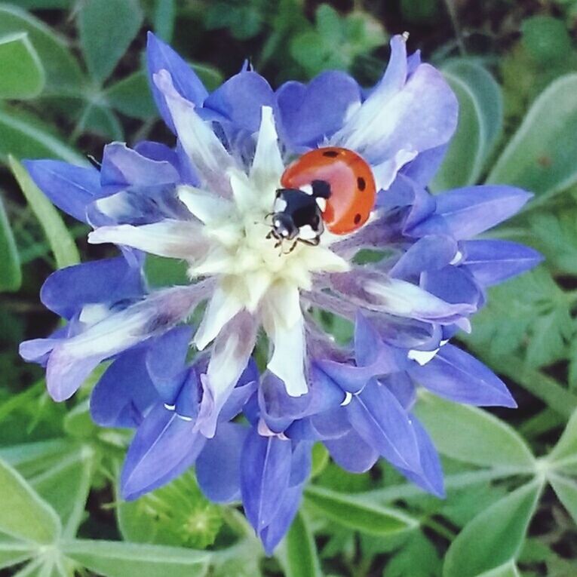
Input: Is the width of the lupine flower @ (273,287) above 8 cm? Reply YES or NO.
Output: NO.
